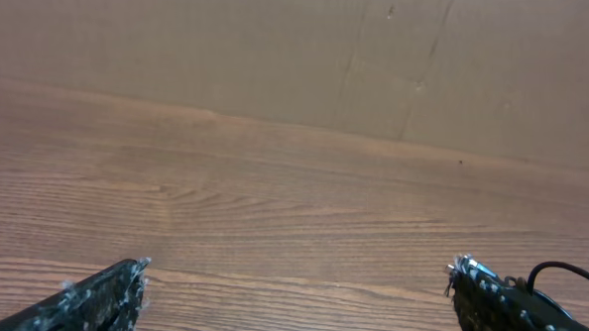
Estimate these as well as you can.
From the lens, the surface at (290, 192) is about 42.7 cm away.
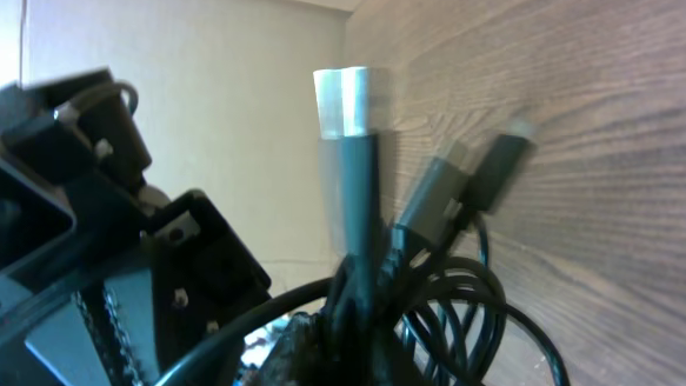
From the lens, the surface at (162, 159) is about 89.6 cm away.
